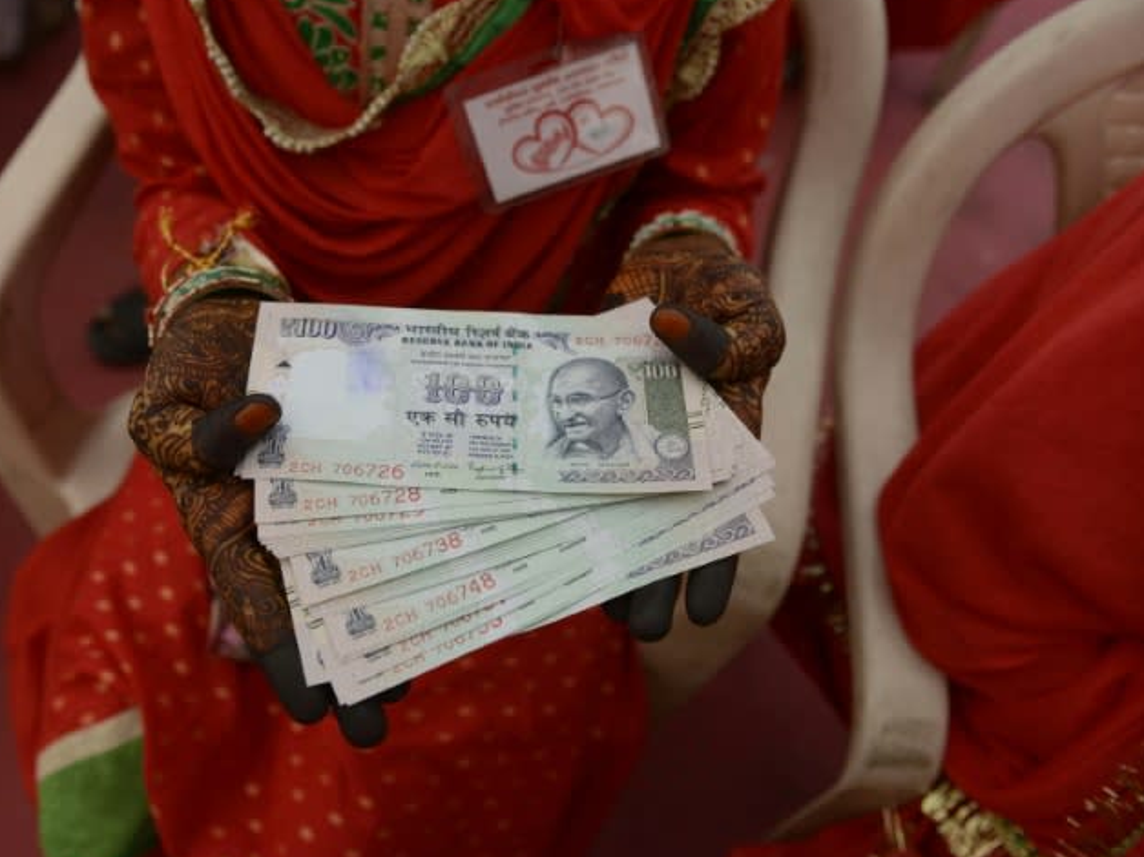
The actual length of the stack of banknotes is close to eight inches.
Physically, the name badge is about three inches in length.
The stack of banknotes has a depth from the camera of nineteen inches.
